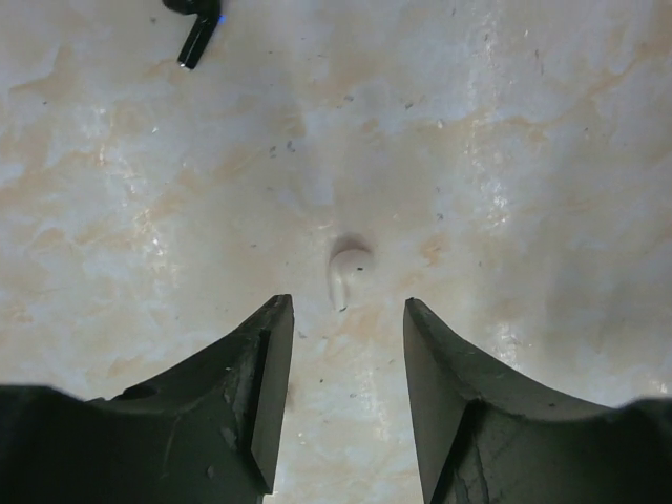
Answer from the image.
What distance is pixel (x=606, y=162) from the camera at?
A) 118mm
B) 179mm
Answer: B)
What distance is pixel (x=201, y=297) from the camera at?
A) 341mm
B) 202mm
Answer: B)
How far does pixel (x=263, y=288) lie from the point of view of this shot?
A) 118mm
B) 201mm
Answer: B)
